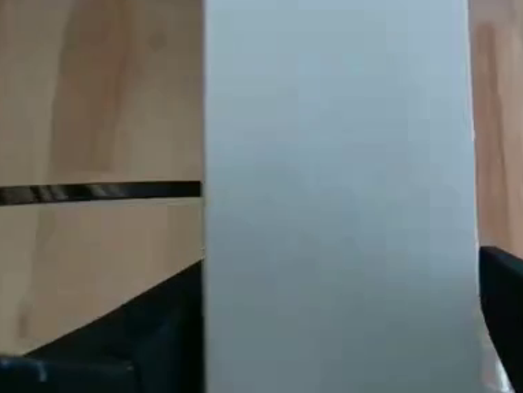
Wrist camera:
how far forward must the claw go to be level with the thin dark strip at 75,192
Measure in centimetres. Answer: That'd be 7.9 centimetres.
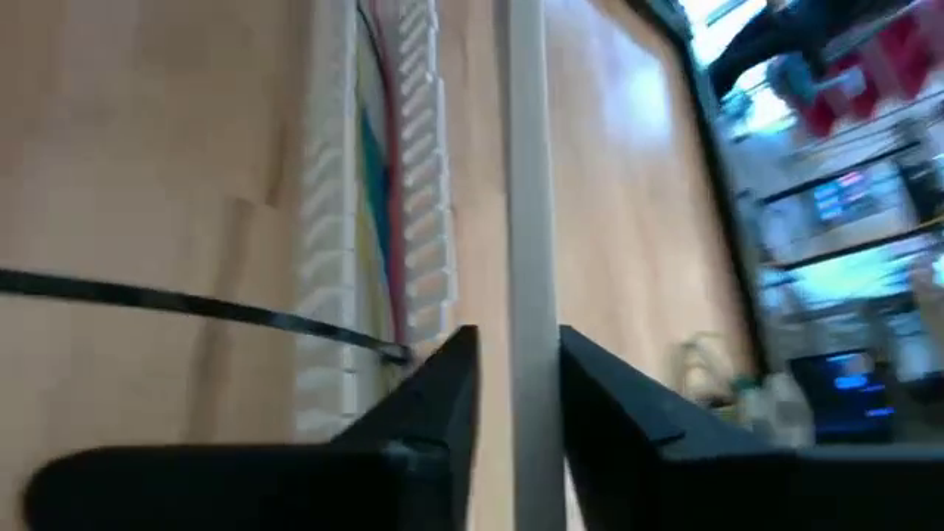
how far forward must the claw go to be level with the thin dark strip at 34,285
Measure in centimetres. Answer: That'd be 3.8 centimetres.
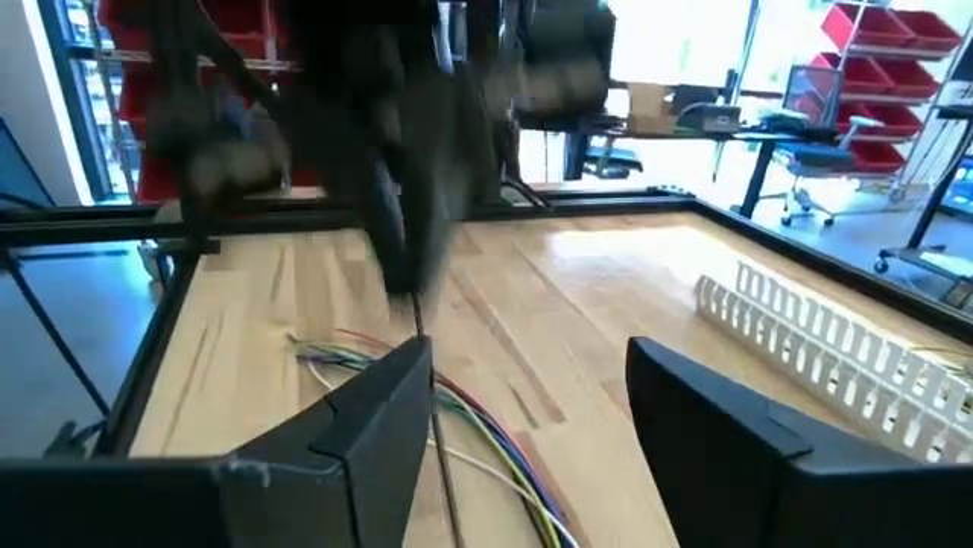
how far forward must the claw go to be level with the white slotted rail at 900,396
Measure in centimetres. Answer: That'd be 18.3 centimetres.
